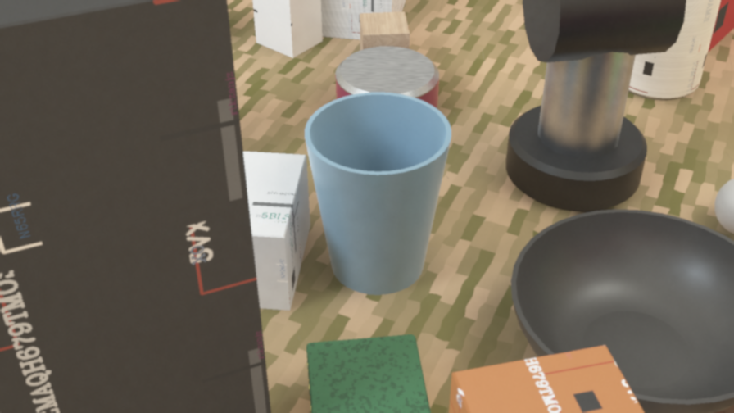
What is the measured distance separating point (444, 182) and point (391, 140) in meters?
0.10

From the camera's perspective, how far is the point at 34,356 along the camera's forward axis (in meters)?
0.38

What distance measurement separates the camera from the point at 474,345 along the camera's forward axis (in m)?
0.57

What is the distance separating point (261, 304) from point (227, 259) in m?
0.21

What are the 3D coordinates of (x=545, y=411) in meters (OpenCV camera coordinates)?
(0.059, 0.068, 0.310)

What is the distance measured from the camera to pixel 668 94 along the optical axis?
77.9 centimetres

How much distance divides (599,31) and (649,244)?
14.0cm

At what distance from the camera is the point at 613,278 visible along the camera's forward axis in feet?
1.97

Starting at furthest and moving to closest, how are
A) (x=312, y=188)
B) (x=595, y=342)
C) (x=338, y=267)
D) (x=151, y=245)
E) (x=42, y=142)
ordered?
(x=312, y=188) → (x=338, y=267) → (x=595, y=342) → (x=151, y=245) → (x=42, y=142)

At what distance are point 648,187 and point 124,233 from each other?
17.73 inches

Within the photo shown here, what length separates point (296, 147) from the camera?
2.415 feet

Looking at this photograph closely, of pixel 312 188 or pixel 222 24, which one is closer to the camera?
pixel 222 24

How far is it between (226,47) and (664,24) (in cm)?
35.9

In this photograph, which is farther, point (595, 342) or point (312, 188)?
point (312, 188)

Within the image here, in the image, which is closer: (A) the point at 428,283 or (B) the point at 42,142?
(B) the point at 42,142

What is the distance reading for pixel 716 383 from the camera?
53.3 centimetres

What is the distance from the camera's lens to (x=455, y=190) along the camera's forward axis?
2.268 feet

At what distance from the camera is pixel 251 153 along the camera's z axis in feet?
2.04

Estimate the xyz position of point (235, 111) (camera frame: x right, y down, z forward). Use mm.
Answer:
(-49, -35, 349)

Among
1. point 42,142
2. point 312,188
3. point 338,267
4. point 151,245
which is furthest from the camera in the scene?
point 312,188

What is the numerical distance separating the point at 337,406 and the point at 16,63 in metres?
0.26

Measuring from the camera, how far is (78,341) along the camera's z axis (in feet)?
1.26

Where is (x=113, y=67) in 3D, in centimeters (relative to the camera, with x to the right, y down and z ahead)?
(-8.7, -4.8, 31.9)
